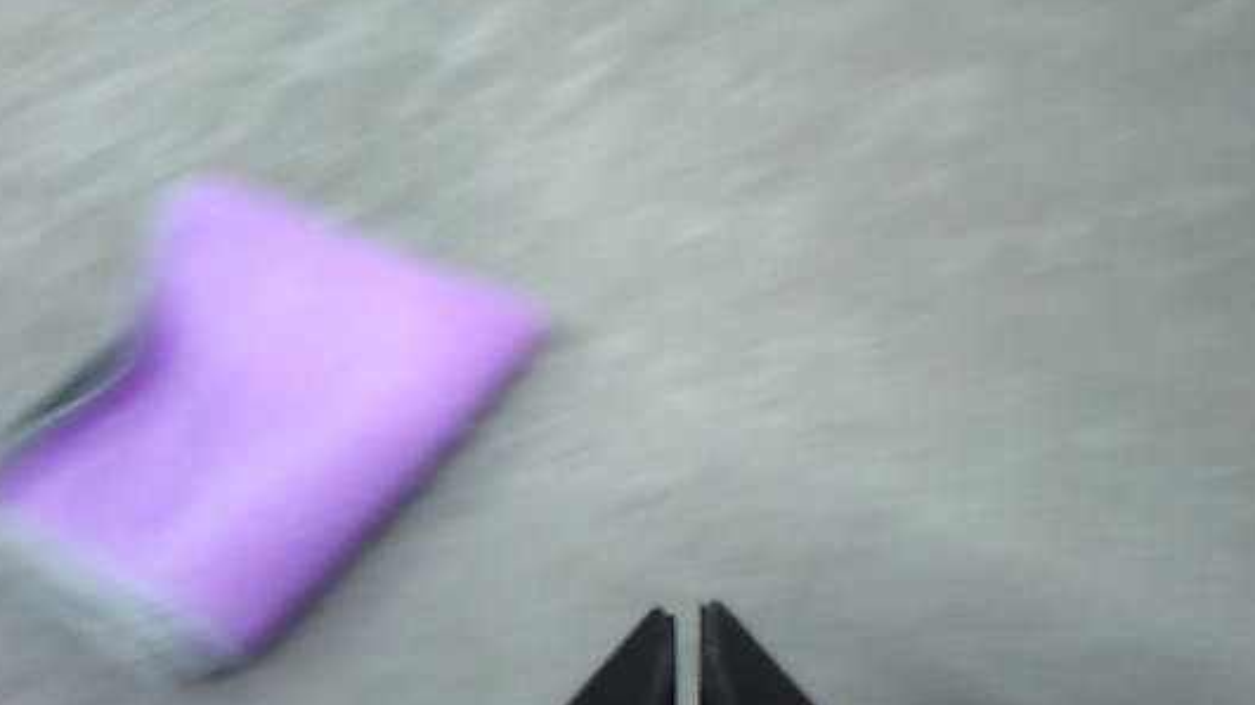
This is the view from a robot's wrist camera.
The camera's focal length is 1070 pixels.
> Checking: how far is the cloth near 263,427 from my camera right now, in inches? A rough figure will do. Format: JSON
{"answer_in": 12}
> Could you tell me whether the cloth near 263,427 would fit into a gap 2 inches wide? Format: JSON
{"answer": false}
